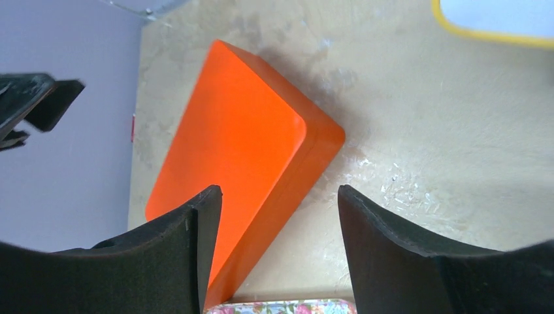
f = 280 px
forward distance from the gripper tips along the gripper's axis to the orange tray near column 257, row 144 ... 11 cm
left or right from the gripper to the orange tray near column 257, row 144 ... left
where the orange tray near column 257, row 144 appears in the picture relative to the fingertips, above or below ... above
